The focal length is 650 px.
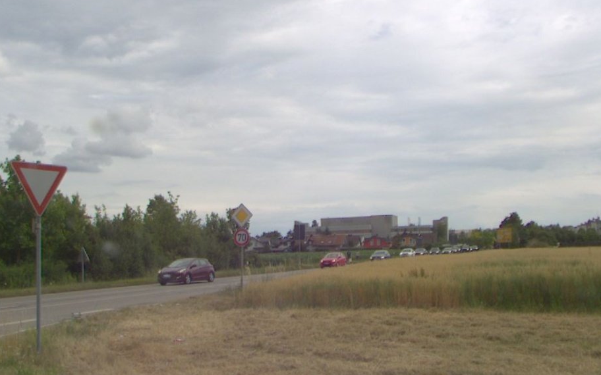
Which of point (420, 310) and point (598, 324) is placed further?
point (420, 310)

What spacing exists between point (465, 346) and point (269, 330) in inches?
148

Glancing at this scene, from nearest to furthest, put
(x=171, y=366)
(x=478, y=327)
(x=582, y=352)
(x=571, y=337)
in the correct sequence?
1. (x=171, y=366)
2. (x=582, y=352)
3. (x=571, y=337)
4. (x=478, y=327)

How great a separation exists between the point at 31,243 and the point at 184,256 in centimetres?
1906

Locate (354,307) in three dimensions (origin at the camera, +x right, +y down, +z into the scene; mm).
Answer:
(1397, 3022, 16735)

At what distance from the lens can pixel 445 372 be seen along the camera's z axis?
8096mm

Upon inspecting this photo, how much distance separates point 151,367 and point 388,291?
31.8 ft

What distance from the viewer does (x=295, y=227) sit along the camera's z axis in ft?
219

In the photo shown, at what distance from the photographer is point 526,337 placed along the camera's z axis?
11.6 metres

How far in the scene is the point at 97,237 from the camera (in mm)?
46321

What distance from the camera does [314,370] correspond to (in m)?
8.51

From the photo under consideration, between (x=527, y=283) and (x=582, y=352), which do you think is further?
(x=527, y=283)

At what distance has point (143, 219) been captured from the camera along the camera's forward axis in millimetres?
63431

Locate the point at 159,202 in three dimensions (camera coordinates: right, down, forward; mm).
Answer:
(-12785, 1334, 58064)

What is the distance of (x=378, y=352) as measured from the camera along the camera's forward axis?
9925 millimetres

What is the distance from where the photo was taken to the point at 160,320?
14.2 metres

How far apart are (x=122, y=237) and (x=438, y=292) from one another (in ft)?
121

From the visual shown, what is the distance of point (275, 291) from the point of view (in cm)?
1833

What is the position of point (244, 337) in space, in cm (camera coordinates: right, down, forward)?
(-100, 256, 1126)

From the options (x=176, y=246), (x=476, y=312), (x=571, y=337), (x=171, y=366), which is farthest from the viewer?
(x=176, y=246)

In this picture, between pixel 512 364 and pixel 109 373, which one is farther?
pixel 512 364

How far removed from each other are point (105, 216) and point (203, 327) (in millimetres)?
42989

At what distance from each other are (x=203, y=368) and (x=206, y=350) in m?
1.38
